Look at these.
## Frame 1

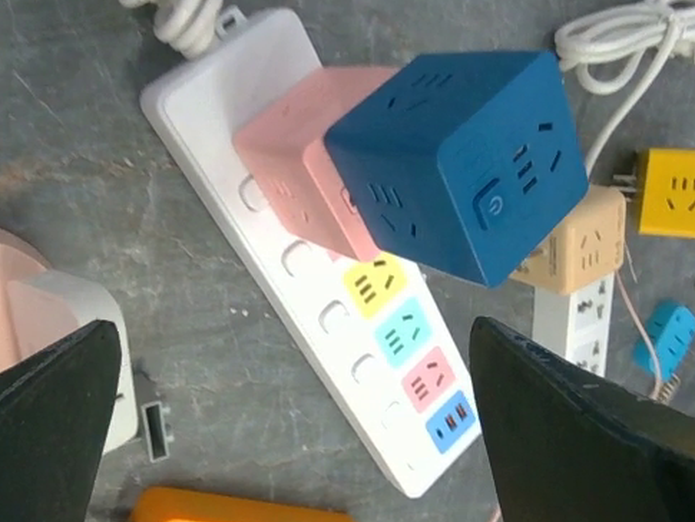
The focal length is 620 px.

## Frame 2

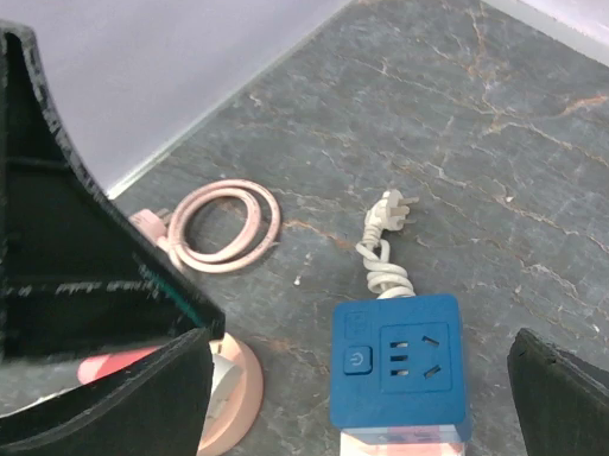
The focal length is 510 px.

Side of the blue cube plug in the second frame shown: right.
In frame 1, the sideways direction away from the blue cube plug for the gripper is left.
